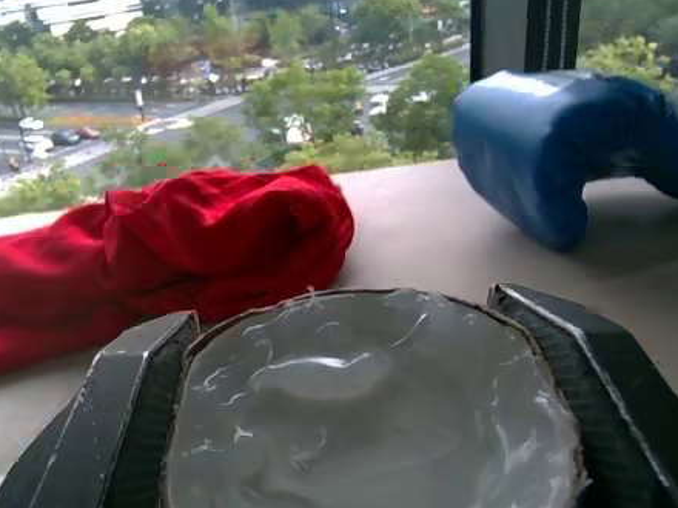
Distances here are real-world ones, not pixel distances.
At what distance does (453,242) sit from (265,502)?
41.1cm

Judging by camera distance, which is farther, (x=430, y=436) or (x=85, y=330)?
(x=85, y=330)

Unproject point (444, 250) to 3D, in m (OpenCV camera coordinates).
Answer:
(0.077, -0.002, 0.453)

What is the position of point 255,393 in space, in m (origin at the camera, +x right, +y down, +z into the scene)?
(-0.011, 0.018, 0.078)

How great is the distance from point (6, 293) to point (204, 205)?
0.138 meters

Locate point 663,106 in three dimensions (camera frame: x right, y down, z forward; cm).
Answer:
(20.8, -9.5, 41.2)

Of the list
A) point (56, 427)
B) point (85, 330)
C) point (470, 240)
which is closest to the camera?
point (56, 427)

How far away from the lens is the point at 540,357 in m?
0.076

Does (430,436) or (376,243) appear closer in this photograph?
(430,436)

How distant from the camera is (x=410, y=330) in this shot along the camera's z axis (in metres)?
0.086

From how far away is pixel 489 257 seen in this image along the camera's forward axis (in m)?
0.437

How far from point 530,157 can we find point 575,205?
0.044 metres

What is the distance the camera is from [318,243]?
39.9cm

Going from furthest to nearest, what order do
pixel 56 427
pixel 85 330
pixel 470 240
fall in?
pixel 470 240
pixel 85 330
pixel 56 427

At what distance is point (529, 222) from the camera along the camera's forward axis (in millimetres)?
431

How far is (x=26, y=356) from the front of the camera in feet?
1.181

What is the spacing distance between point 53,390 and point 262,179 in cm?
20.4

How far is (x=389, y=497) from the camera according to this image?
0.067 meters

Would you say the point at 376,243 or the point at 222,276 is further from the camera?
the point at 376,243

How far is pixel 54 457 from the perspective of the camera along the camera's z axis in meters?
0.060

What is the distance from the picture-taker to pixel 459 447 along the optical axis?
0.071 m

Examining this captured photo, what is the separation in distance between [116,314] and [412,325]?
33.0 centimetres
